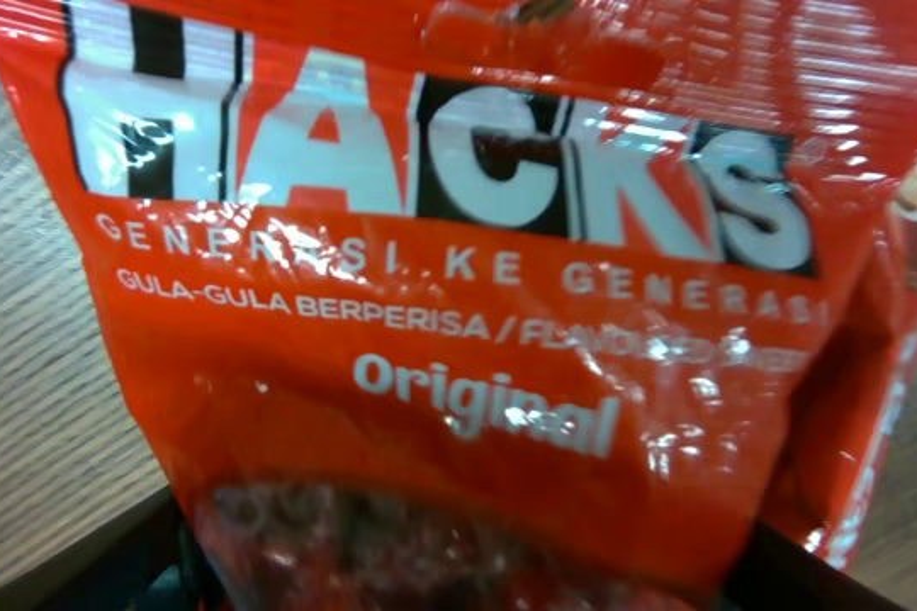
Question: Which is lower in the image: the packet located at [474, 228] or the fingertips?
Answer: The fingertips

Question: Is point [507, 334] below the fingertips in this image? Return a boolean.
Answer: False

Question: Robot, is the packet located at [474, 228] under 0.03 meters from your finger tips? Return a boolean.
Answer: False

